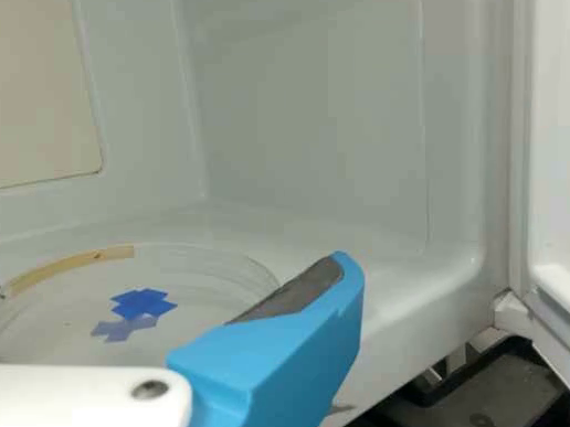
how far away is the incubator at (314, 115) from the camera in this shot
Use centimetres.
Close to 29.3cm.
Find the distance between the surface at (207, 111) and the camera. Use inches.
Roughly 15.5in from the viewpoint.
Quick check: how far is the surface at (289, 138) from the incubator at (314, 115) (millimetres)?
Looks like 30mm.
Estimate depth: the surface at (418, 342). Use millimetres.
205mm from the camera.
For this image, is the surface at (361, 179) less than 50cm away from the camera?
yep
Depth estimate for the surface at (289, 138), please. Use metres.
Around 0.317m.
